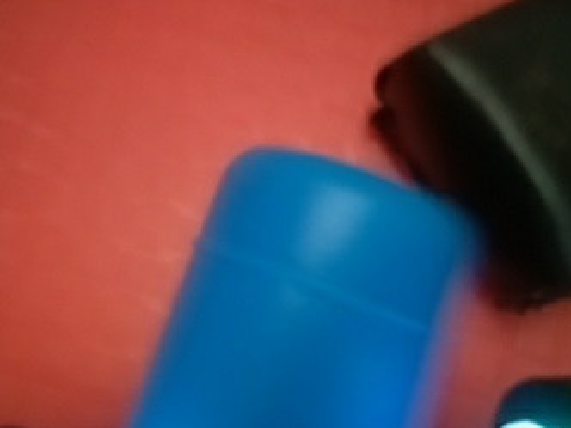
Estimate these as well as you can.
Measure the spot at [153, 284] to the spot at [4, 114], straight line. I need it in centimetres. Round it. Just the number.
4

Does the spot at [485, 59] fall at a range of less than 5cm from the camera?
no

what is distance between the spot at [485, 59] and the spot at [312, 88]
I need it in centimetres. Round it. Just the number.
3

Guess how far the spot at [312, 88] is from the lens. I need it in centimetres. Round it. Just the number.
11

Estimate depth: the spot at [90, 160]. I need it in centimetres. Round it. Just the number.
10

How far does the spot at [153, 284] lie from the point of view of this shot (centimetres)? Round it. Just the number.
10

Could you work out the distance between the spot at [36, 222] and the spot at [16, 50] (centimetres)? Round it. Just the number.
3

